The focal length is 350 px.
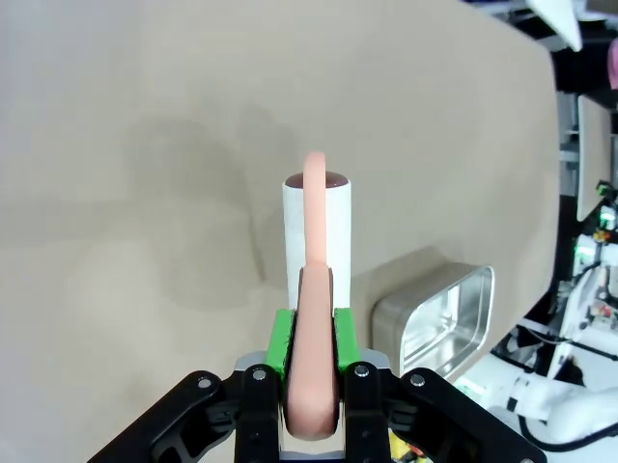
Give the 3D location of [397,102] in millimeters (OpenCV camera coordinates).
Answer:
(94, -141, 343)

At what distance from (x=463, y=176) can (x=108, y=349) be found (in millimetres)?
441

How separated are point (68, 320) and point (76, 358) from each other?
0.031 meters

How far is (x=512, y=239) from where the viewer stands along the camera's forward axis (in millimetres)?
554

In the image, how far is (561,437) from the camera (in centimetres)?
51.5

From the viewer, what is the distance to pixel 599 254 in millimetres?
1294

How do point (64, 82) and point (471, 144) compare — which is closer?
point (64, 82)

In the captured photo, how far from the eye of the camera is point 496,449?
0.071m

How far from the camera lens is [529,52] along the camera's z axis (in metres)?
0.534

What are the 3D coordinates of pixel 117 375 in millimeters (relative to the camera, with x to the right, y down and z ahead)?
(-146, 107, 228)

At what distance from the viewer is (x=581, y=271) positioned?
4.603 ft

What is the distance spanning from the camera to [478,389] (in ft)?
2.487

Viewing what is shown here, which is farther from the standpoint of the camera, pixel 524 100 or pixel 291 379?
pixel 524 100

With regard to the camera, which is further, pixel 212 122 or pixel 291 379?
pixel 212 122

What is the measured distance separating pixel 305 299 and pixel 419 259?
0.283 metres

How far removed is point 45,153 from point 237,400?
0.199m

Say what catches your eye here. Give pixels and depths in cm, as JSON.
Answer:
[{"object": "lint roller", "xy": [317, 226], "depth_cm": 17.6}, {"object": "table", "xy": [136, 144], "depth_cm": 21.6}]

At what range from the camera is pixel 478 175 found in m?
0.452
